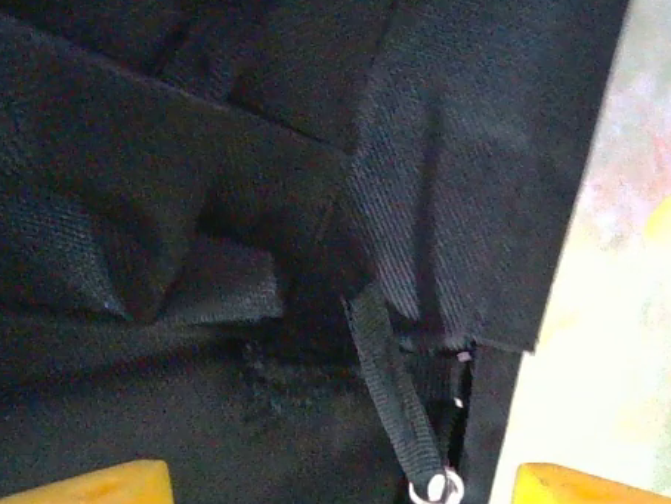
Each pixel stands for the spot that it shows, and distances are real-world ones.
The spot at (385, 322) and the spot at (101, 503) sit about 6.5 cm from each other.
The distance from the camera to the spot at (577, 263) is 24.4 cm.
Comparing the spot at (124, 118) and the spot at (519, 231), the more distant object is the spot at (519, 231).
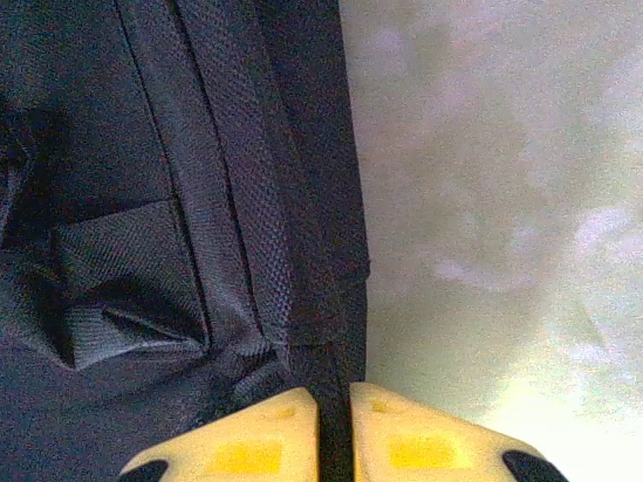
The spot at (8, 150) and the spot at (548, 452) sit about 19.9 cm from each other.
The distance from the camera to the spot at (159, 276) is 15.6 cm.
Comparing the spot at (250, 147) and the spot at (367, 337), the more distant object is the spot at (367, 337).
